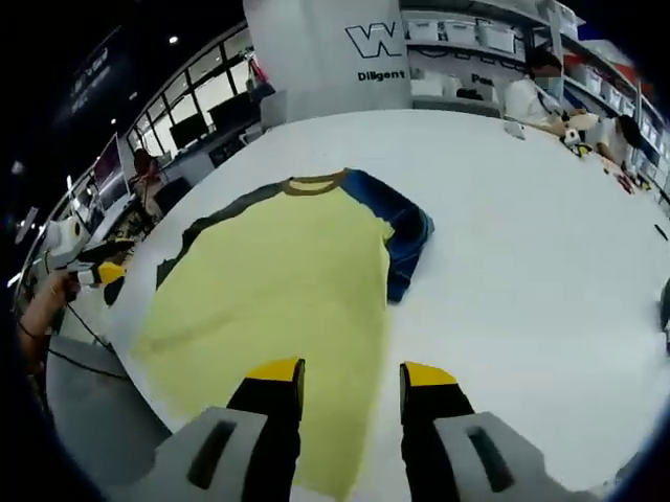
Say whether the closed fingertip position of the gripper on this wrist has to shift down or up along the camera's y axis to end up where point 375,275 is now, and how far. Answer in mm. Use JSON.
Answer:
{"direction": "up", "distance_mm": 41}

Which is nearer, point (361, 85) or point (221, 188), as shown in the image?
point (221, 188)

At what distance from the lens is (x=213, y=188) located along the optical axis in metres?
0.536

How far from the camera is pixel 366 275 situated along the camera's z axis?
0.743 feet

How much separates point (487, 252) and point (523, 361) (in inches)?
5.19

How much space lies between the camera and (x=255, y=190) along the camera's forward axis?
1.378 feet

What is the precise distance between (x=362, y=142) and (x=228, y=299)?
1.616 ft

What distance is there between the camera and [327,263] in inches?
9.71

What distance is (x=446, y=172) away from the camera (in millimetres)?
354

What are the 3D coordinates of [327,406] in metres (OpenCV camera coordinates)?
(-0.017, 0.116, 0.149)

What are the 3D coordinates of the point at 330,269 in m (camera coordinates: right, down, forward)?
(-0.020, 0.008, 0.240)

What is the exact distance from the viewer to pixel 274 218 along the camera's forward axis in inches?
13.20

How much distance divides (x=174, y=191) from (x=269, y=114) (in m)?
1.402

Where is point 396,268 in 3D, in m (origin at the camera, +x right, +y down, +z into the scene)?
(0.046, 0.006, 0.208)

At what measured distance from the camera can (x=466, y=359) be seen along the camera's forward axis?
15.3 cm

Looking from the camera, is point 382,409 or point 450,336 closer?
point 382,409

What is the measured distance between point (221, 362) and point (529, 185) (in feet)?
1.808

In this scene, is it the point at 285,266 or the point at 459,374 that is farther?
the point at 285,266

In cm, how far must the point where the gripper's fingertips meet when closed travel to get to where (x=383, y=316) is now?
7.2

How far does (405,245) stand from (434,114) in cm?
81.4

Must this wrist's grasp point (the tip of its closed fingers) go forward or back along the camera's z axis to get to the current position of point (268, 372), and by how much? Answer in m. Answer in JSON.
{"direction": "back", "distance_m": 0.043}

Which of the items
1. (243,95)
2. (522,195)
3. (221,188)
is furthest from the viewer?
(243,95)

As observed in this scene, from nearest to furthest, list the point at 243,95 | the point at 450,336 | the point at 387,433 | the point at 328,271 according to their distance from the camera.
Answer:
the point at 387,433
the point at 450,336
the point at 328,271
the point at 243,95

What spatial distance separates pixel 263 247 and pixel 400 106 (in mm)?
2584

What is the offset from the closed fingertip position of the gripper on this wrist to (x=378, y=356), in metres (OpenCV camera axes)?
(0.014, 0.024, 0.044)

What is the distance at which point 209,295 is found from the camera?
24.9cm

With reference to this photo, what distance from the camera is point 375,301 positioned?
0.206 m
